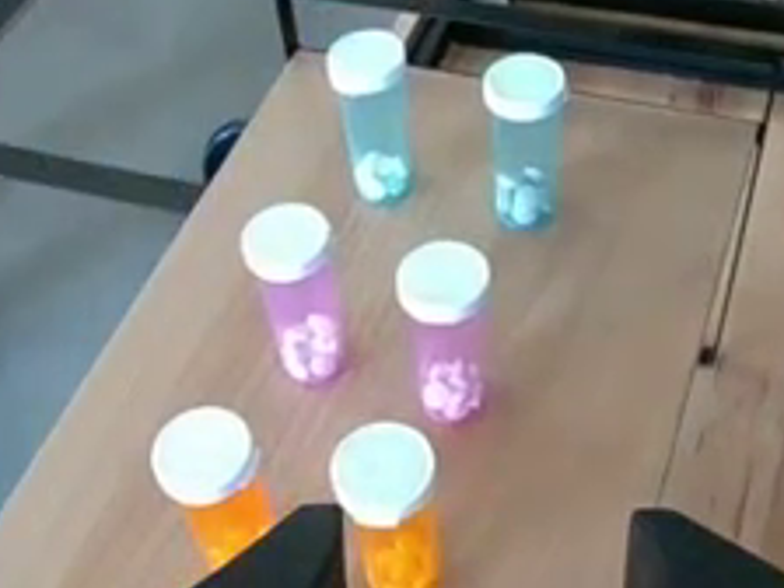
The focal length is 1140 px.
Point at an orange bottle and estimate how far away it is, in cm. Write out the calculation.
Pixel: (204, 460)
Edge pixels: (179, 503), (256, 456)
Span in pixels = sqrt((256 - 179)^2 + (503 - 456)^2) = 90 px
Actual span: about 2.3 cm
Depth = focal length * actual span / span in pixels = 1140 * 2.3 / 90 = 29.1 cm
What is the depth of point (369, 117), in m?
0.39
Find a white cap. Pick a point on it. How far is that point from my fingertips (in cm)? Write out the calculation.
Where the fingertips would meet: pixel (507, 564), depth: about 11.0 cm
White cap: pixel (383, 456), depth: about 28.6 cm
Ahead = object depth - fingertip depth = 28.6 - 11.0 = 17.6 cm
Right of the fingertips: about -1.5 cm
Down from the fingertips: about 0.4 cm
Straight-line distance = sqrt(ahead^2 + right^2 + down^2) = sqrt(17.6^2 + (-1.5)^2 + 0.4^2) = 17.7 cm
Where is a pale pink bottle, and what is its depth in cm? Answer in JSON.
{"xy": [292, 232], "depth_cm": 33.8}
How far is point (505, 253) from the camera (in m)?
0.40
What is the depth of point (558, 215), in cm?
41.3
